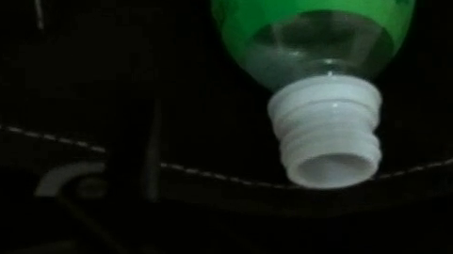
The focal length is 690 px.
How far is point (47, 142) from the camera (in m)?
0.17
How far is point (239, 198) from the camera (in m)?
0.19
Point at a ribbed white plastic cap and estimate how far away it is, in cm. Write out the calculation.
Position in the image: (325, 107)
Opposite edges: (324, 75), (324, 188)
Size in pixels = 188 - 75 = 113 px
Physical size: about 3.1 cm
Distance = focal length * physical size / size in pixels = 690 * 3.1 / 113 = 18.9 cm
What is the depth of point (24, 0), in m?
0.18
